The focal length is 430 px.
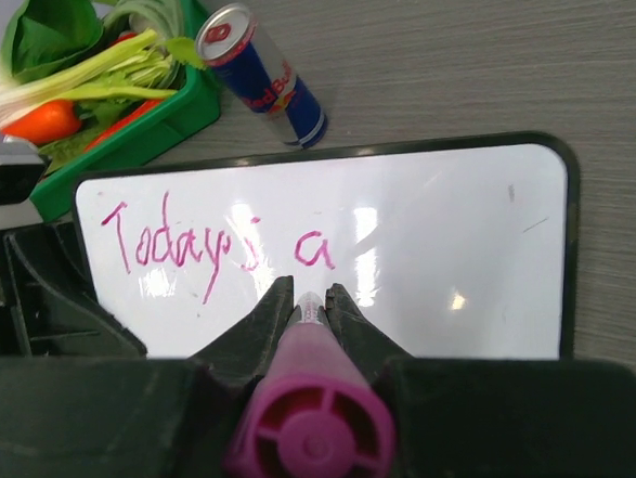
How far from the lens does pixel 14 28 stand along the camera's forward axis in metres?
0.450

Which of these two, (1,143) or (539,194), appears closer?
(539,194)

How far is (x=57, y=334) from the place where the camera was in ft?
0.970

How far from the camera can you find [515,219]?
7.45 inches

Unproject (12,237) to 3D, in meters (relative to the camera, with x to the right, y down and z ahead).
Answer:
(-0.203, -0.001, 0.279)

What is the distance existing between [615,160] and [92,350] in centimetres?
38.5

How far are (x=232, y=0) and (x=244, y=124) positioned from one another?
0.220m

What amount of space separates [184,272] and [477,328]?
0.173 m

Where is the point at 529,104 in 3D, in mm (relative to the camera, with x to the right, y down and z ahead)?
(164, -104, 328)

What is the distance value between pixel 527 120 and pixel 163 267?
11.29 inches

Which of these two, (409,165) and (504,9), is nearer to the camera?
(409,165)

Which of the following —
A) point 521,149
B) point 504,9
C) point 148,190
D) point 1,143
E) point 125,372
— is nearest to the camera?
point 125,372

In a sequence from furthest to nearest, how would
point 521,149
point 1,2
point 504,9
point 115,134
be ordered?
1. point 1,2
2. point 115,134
3. point 504,9
4. point 521,149

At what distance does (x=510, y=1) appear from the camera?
366 mm

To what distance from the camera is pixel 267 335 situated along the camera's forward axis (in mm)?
95

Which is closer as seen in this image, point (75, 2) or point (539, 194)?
point (539, 194)

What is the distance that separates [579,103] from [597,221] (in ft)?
0.309

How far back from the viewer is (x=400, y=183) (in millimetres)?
204

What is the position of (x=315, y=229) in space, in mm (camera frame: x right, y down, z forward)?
(-1, -5, 225)

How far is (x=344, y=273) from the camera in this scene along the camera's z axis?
0.225m

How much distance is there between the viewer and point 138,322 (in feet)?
0.947

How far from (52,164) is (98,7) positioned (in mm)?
202

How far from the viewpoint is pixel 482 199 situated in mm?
192
